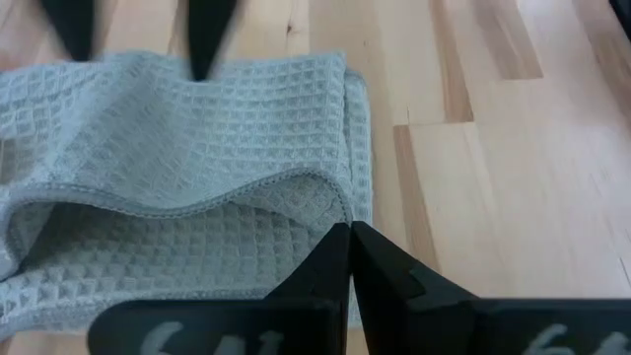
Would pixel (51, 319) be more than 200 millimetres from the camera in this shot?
No.
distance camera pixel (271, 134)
153 millimetres.
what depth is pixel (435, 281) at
65 millimetres.
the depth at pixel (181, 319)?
35 millimetres.
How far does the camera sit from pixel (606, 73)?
176 millimetres.
